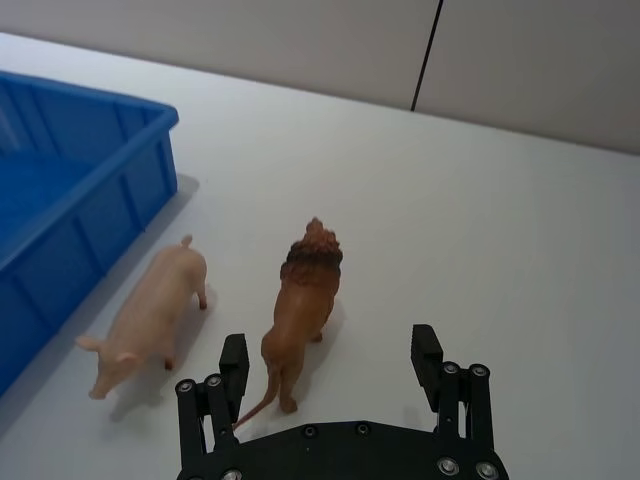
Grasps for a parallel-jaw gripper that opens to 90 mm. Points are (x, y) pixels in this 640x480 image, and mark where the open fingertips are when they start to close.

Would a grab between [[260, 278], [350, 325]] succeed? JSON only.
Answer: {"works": true}

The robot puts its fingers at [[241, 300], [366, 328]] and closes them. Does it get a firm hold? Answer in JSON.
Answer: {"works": true}

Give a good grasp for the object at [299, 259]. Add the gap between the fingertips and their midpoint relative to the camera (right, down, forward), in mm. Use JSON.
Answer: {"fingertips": [[255, 301], [347, 330]], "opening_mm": 52, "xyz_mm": [-9, 40, 209]}

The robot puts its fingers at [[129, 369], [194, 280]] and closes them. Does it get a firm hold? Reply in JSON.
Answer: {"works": false, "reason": "too_narrow"}

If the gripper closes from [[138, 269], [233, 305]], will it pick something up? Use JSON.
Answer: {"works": true}

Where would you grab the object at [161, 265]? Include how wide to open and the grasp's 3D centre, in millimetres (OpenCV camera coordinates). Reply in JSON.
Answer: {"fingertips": [[119, 301], [213, 340]], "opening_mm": 65, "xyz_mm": [-88, 46, 227]}

